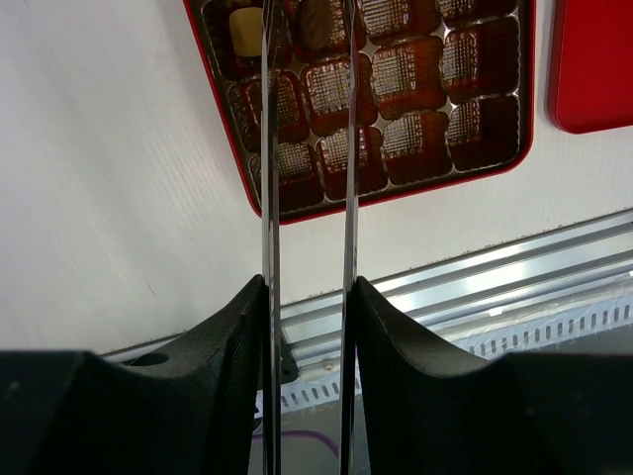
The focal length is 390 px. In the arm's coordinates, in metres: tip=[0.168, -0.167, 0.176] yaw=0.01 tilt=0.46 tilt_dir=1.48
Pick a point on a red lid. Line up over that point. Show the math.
Red lid: pixel (591, 53)
Spot straight below the gripper: (300, 192)
Offset right in the image ≈ 0.207 m
Offset up in the image ≈ 0.089 m
Image right, in the arm's axes = (cos(yaw), sin(yaw)) = (cos(0.01), sin(0.01)) = (1.000, 0.010)
Image up, in the arm's axes = (-sin(yaw), cos(yaw)) = (-0.010, 1.000)
Move = offset right × image right + offset up × image up = 0.207 × (1.000, 0.010) + 0.089 × (-0.010, 1.000) = (0.206, 0.091) m
Goal = tip + move = (0.168, -0.167) + (0.206, 0.091) = (0.374, -0.076) m
Length of the move = √(0.206² + 0.091²) = 0.225 m
Lined up to begin with (within 0.02 m)? 0.225 ≥ 0.02, so no
